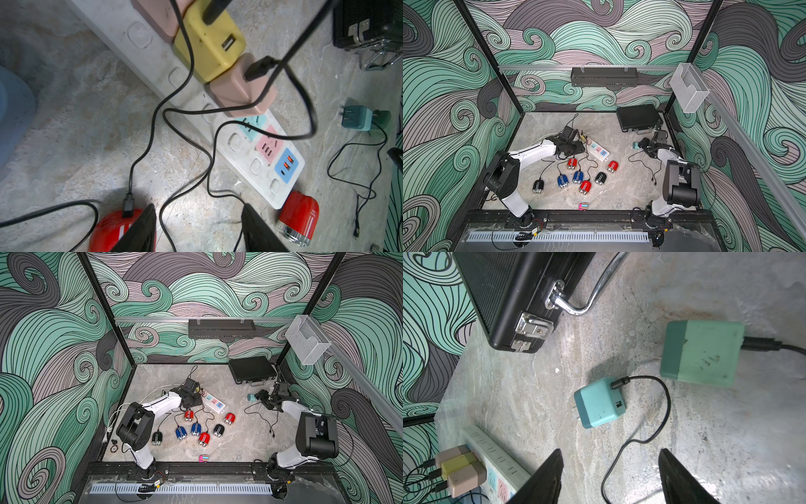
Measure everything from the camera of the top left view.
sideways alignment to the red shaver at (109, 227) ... Left: 0.074 m
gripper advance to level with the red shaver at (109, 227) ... 0.007 m
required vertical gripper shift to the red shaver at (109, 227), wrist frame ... Down: 0.033 m
